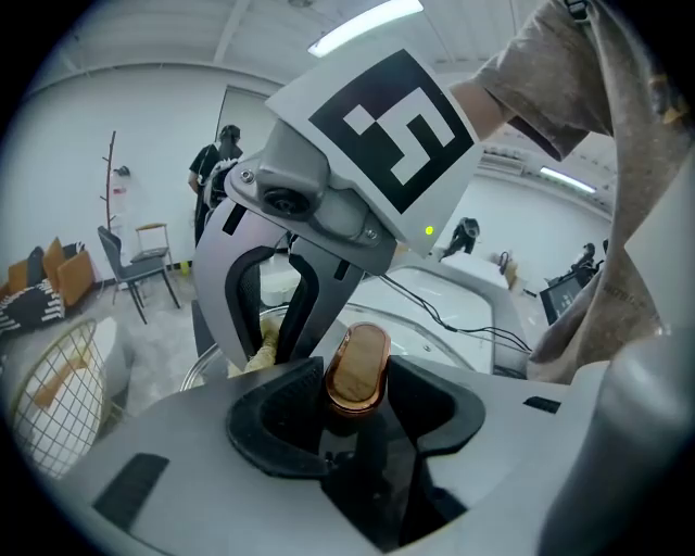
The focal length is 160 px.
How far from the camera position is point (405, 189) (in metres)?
0.081

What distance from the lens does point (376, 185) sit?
79 mm

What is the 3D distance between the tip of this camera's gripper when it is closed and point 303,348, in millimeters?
48

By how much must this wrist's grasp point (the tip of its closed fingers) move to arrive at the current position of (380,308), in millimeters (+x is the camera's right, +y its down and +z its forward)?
(39, 4, 185)

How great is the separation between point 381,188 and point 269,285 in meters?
0.231

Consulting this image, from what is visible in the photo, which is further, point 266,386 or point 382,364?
point 382,364

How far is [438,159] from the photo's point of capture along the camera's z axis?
7.4cm

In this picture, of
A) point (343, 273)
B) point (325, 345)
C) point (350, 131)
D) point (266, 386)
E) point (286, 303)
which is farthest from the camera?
point (286, 303)

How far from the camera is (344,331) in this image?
0.723 feet

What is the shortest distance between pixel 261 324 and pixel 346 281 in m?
0.080

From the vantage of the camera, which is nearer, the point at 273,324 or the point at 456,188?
the point at 456,188

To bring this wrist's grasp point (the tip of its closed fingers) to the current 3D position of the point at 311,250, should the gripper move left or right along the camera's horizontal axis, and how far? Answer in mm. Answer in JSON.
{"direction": "left", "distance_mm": 37}

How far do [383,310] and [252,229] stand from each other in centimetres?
24.9

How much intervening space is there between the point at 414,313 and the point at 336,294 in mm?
228

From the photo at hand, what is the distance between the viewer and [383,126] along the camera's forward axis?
0.063 metres

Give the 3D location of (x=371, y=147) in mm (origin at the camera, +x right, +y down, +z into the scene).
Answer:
(8, -64, 68)

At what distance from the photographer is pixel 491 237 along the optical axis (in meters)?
3.202

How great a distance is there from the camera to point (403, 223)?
9.1 cm

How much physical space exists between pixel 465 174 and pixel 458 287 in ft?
1.614

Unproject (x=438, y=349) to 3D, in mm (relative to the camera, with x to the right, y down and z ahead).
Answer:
(116, 100, 204)

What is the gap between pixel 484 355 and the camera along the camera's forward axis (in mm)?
205

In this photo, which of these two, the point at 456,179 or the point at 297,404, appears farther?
the point at 456,179

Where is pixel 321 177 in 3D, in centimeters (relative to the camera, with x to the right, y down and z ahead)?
(-1.5, -4.6, 6.8)

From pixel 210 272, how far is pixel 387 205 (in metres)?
0.120

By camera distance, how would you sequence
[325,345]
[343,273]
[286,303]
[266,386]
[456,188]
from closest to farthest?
1. [266,386]
2. [456,188]
3. [343,273]
4. [325,345]
5. [286,303]

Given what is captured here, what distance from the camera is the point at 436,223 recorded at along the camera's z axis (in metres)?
0.093

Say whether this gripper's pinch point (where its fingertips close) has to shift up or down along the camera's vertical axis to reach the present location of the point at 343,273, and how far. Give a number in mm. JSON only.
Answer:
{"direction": "up", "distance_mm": 56}
